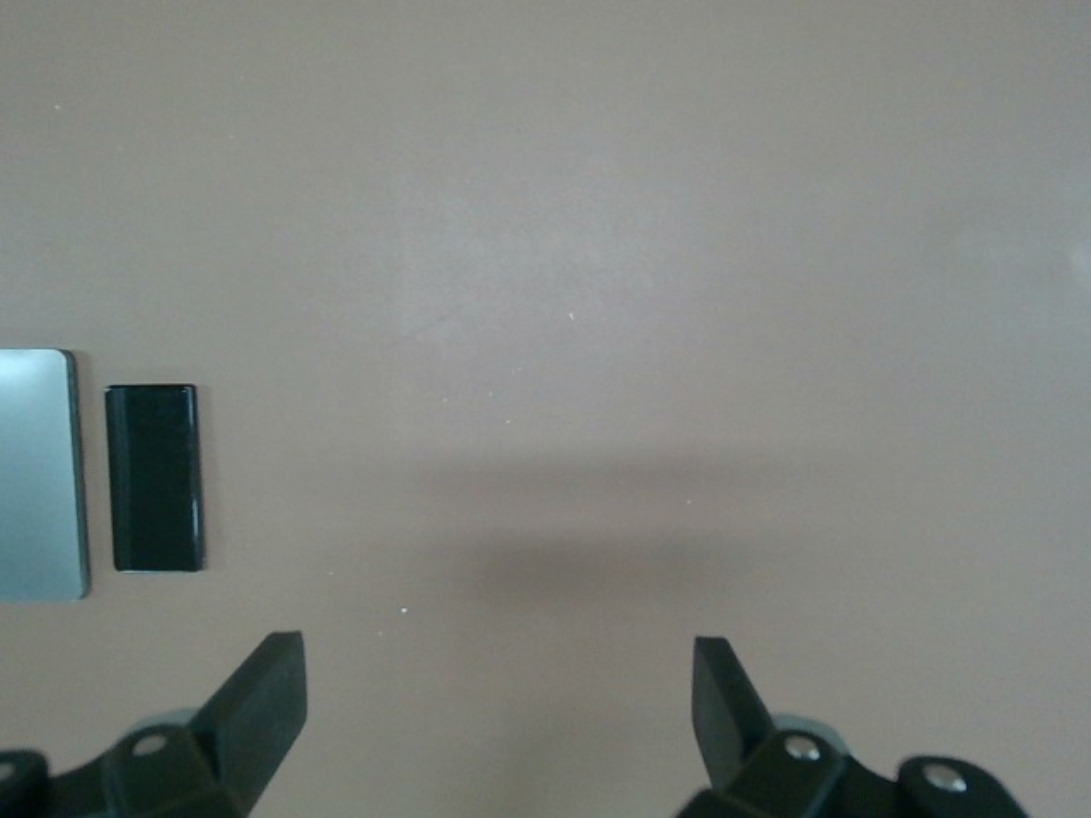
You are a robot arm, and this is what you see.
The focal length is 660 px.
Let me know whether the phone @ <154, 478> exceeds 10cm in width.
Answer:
no
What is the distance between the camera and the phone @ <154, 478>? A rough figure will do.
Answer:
54cm
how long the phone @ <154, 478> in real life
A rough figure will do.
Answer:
16cm
